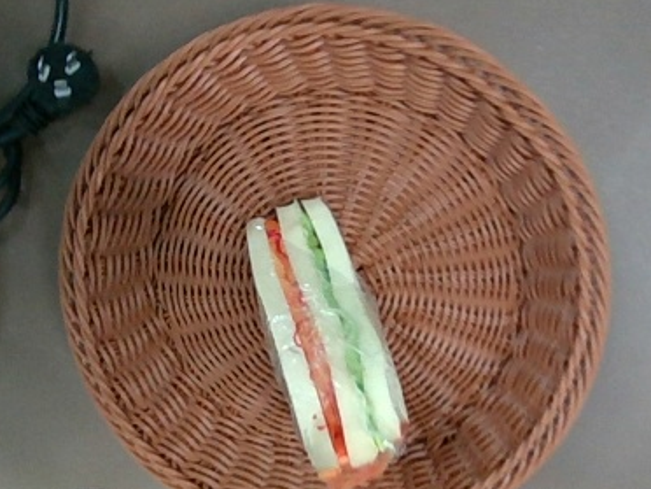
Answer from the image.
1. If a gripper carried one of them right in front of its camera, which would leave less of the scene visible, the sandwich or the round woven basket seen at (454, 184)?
the round woven basket
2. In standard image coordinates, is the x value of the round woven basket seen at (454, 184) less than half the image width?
no
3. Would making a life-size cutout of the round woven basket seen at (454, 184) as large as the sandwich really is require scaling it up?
no
